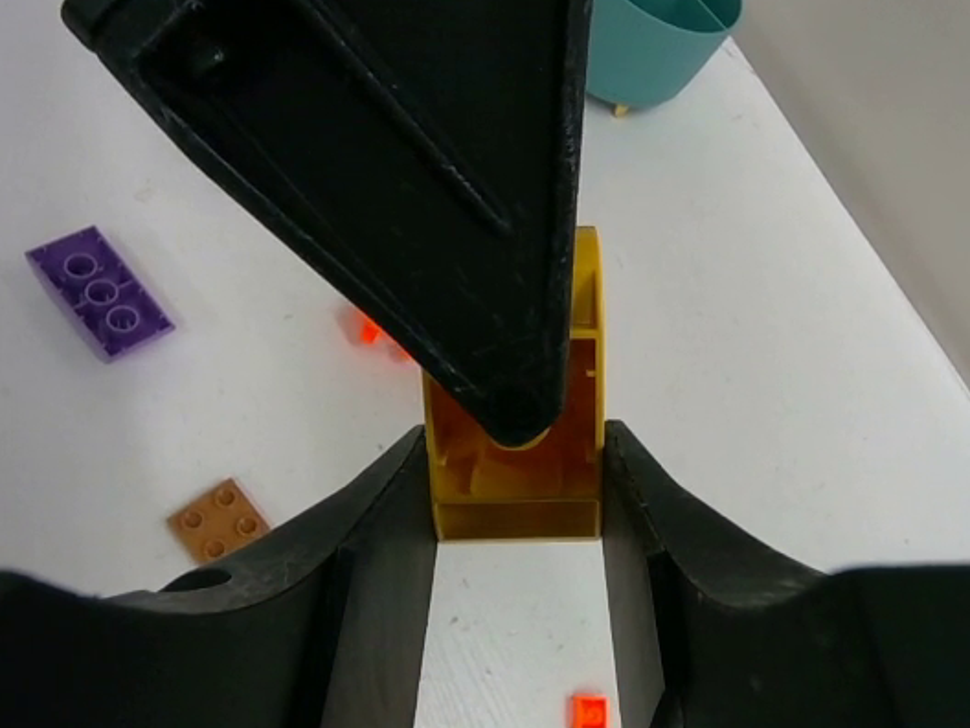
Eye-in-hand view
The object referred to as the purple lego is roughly 6 cm long.
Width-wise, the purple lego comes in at 3 cm.
